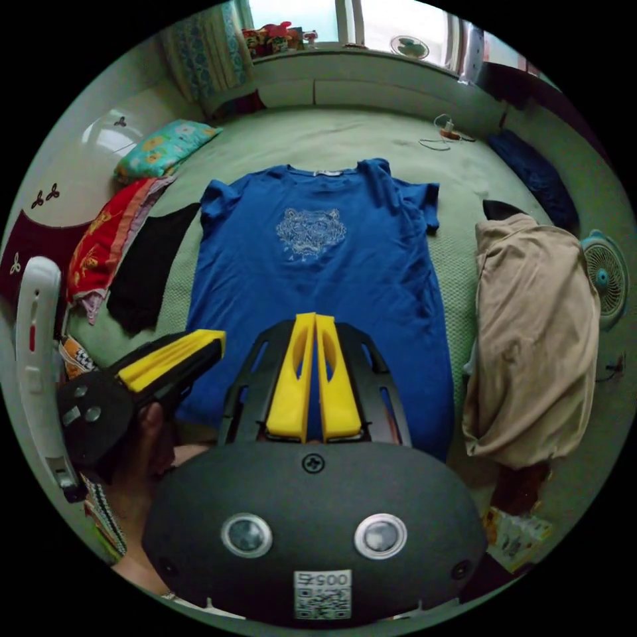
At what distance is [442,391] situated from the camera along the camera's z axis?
238 mm

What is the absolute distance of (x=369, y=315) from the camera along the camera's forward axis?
0.950ft

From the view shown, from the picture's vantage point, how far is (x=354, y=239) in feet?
1.09

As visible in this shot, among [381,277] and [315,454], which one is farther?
[381,277]

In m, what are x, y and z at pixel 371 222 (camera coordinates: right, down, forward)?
(0.110, -0.201, 0.339)

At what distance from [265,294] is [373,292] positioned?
0.19 m

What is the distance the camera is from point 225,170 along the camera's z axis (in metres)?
0.47

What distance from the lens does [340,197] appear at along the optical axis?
0.36m

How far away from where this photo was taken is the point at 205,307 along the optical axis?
32.1cm

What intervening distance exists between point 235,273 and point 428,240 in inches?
15.37

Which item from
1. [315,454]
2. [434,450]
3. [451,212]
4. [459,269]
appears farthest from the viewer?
[451,212]

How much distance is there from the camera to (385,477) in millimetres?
40

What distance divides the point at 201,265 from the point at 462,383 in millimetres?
539

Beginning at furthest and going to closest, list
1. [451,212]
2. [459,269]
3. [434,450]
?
1. [451,212]
2. [459,269]
3. [434,450]

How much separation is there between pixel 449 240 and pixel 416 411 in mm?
337

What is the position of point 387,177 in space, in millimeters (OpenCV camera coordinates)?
(161, -333, 338)

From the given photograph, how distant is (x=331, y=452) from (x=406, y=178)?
59.7cm

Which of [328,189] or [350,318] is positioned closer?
[350,318]

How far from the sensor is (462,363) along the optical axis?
248mm

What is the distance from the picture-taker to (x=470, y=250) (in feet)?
0.98

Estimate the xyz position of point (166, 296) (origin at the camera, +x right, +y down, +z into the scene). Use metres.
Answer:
(-0.348, -0.058, 0.342)

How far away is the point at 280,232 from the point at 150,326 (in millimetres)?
374
